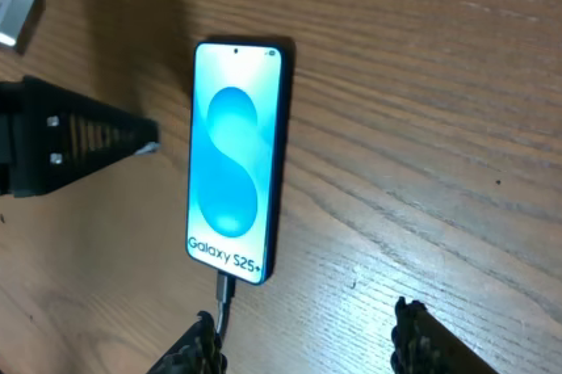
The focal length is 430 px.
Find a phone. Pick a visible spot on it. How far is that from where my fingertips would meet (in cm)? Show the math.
Where the fingertips would meet: at (293, 348), depth ≈ 9.5 cm
Phone: at (243, 70), depth ≈ 26.6 cm
Ahead = object depth − fingertip depth = 26.6 − 9.5 = 17.1 cm
Right of the fingertips ≈ -3.1 cm
Down from the fingertips ≈ -11.1 cm
Straight-line distance = √(ahead² + right² + down²) = √(17.1² + (-3.1)² + (-11.1)²) = 20.6 cm
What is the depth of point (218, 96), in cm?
28.0
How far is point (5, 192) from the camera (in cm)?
23.5
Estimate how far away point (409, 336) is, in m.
0.08
